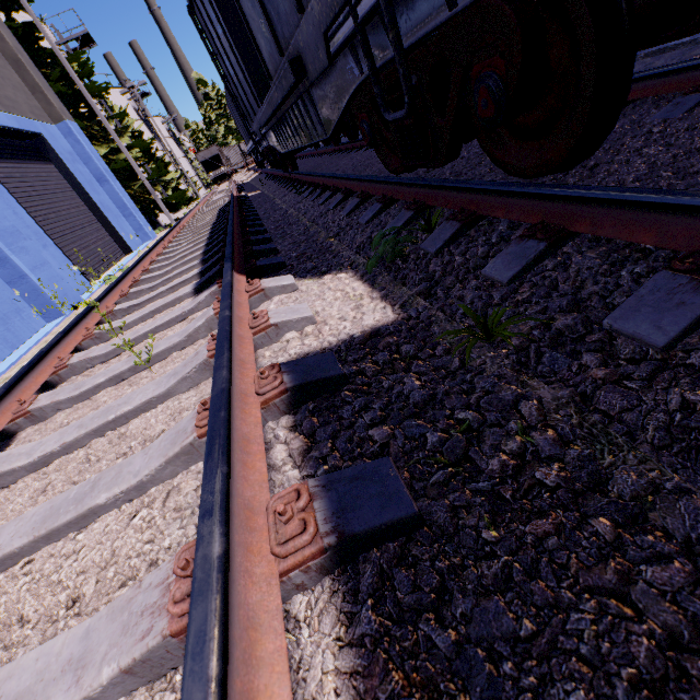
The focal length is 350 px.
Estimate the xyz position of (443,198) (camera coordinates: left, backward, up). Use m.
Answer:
(-0.78, -2.90, 1.26)

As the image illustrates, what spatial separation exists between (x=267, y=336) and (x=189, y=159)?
77726 mm

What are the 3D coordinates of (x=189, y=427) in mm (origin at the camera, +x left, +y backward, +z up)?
(746, -1629, -359)

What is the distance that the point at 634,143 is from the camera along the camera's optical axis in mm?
2479

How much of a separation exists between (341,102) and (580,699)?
444cm

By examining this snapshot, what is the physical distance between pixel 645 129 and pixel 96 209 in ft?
54.9

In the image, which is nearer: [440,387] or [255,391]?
[440,387]

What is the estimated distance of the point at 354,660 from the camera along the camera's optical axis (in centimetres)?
79

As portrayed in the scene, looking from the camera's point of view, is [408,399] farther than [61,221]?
No

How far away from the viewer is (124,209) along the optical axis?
1550 centimetres

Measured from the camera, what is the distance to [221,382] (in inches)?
56.9

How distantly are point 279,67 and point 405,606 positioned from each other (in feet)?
18.9

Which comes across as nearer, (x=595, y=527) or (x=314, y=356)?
(x=595, y=527)

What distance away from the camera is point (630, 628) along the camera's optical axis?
0.71m

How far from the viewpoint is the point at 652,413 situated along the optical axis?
1.06m

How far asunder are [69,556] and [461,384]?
1.80m

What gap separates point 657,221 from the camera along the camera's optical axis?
144cm

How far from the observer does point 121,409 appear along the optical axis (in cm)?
223

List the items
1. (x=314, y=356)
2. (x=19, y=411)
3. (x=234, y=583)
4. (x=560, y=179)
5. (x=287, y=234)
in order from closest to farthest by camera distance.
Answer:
(x=234, y=583) < (x=314, y=356) < (x=560, y=179) < (x=19, y=411) < (x=287, y=234)

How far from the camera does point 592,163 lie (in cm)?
249

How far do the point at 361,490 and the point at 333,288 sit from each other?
1.97 meters

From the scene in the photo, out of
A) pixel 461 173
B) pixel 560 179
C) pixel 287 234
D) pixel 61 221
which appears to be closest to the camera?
pixel 560 179

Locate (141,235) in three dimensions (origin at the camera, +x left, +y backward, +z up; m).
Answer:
(9.60, -16.12, 5.27)
